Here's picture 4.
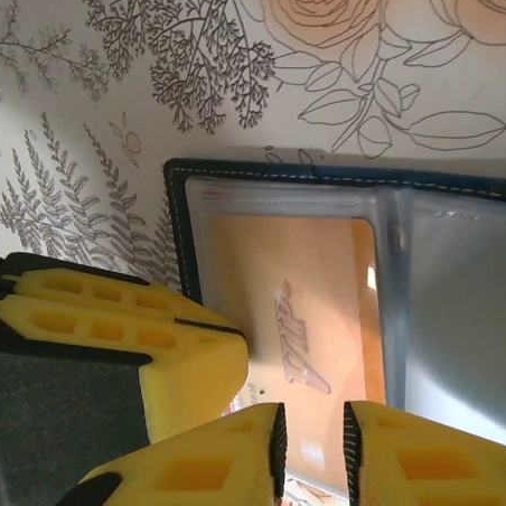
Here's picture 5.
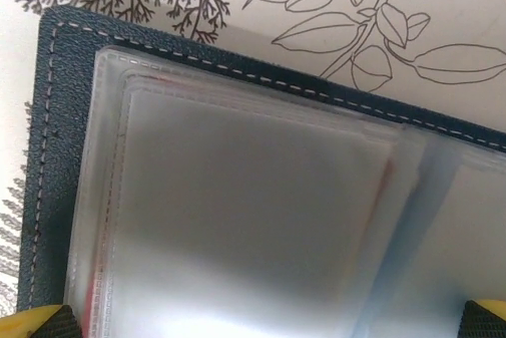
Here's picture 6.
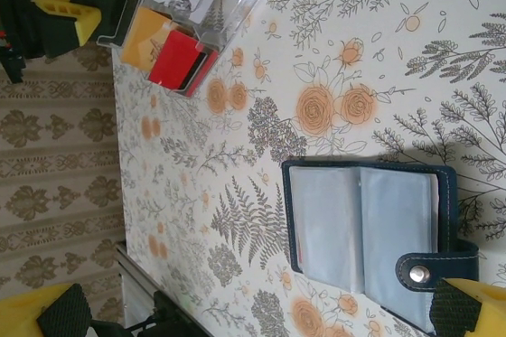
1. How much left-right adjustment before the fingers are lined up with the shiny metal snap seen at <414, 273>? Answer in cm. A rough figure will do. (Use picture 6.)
8cm to the right
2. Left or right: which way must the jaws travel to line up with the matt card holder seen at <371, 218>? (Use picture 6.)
Right
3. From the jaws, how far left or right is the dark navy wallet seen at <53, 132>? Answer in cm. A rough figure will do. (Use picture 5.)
5cm to the left
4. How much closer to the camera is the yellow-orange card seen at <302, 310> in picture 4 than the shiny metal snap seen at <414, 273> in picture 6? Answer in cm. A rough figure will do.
7cm
